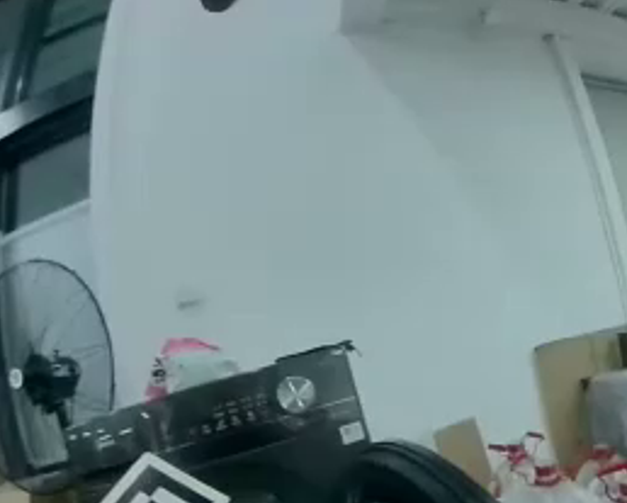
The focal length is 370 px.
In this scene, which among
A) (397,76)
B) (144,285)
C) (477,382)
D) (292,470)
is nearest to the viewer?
(292,470)

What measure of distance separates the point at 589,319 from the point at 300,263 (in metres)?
1.333

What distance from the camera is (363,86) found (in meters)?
1.732

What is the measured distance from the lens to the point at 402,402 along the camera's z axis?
1.335 meters

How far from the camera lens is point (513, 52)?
179.0 cm

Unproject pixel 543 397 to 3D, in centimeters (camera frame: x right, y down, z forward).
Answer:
(95.8, 59.4, 126.4)

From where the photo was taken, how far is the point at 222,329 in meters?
1.479

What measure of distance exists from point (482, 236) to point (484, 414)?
77.9 centimetres

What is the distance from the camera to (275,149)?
166.2cm

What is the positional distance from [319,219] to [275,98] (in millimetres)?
608

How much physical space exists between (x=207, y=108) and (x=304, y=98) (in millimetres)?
419

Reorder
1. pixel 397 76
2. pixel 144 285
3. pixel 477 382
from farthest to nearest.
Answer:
pixel 397 76, pixel 144 285, pixel 477 382

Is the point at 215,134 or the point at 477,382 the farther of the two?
the point at 215,134

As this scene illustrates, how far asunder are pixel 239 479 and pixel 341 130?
4.691 ft

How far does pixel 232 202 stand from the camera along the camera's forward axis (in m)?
1.611

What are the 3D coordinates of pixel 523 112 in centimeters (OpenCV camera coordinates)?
(97.1, -75.9, 167.8)

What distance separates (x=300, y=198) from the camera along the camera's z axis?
1.595 meters

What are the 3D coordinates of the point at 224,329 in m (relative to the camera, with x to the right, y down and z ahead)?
(-0.350, 0.285, 1.478)

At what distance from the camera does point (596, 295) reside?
4.575 feet

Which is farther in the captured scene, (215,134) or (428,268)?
(215,134)

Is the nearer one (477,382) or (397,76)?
(477,382)

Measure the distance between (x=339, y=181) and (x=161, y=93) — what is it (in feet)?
3.069

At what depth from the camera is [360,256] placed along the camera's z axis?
1.510 m
